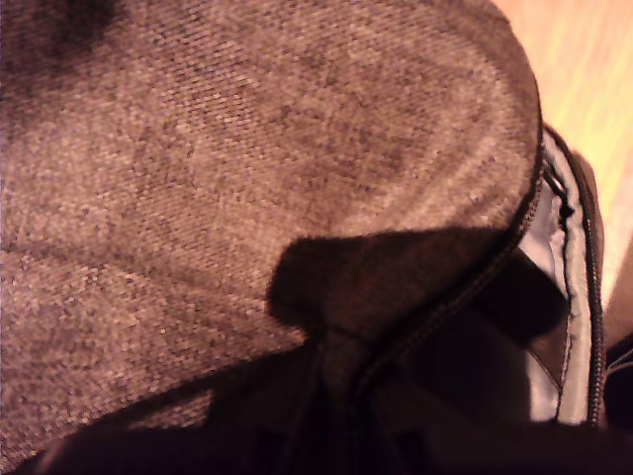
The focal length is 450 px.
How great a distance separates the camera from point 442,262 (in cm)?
11.2

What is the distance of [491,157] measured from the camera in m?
0.126

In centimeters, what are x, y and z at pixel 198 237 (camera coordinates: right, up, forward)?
(-3.5, 0.2, 12.5)

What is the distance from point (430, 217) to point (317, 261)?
0.108ft

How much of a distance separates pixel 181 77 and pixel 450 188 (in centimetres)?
8.3

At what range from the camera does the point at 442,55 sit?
0.130m

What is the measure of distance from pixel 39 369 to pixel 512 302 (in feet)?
0.540

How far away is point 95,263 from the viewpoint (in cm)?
12.0

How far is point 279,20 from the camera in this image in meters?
0.129

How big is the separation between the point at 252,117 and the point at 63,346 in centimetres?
7.9

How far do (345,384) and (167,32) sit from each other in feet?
0.355

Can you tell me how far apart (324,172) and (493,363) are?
4.20 inches

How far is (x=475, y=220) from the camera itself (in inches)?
4.63

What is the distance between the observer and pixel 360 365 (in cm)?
10.2

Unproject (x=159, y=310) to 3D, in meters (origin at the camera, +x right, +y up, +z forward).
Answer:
(-0.043, -0.018, 0.118)

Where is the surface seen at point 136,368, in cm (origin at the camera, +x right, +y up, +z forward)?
(-4.7, -3.2, 11.4)

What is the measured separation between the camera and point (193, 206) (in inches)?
4.95

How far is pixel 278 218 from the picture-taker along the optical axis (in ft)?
0.423
